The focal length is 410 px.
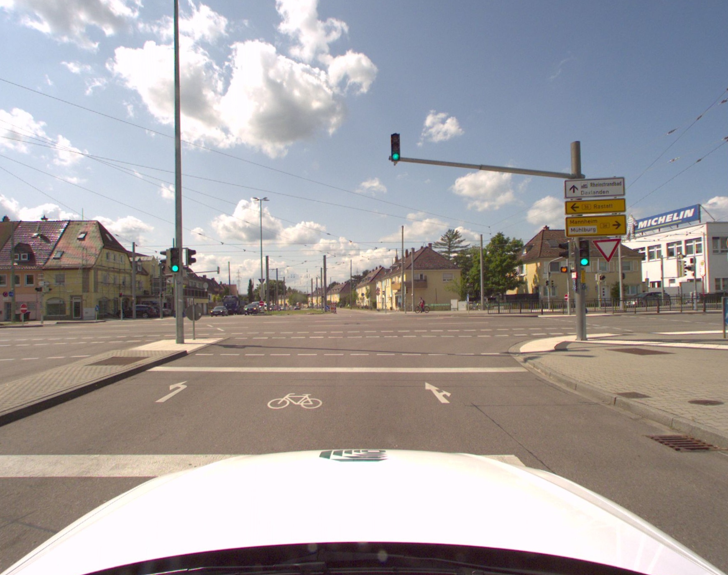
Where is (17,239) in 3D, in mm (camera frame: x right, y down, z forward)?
(-43663, -5904, 49364)

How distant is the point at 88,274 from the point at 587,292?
5953 centimetres

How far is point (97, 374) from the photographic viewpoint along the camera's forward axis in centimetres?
740

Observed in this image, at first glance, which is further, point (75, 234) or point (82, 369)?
point (75, 234)

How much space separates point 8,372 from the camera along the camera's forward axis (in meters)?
8.58

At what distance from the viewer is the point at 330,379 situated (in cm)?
762

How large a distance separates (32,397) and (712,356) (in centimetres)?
1273

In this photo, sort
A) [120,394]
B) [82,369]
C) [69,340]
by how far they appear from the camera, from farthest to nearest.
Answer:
1. [69,340]
2. [82,369]
3. [120,394]

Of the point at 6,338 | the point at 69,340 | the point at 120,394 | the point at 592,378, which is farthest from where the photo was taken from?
the point at 6,338

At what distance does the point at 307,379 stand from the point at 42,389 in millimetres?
4209

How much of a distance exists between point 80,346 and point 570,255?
49912 mm

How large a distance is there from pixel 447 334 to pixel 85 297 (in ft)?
156

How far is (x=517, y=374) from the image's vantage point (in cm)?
824

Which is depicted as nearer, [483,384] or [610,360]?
[483,384]

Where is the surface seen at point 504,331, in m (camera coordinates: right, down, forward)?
(5.63, 1.78, 16.51)

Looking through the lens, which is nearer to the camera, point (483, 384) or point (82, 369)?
point (483, 384)

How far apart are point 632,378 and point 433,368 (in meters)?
3.57

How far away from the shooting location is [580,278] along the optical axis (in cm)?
4972

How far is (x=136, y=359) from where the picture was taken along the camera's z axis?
926 cm

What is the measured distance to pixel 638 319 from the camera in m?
21.2

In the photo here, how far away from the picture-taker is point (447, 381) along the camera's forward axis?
7.64m

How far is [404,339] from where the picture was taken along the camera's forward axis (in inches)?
560

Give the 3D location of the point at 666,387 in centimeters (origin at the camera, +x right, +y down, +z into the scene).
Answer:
(462, 151, 639)
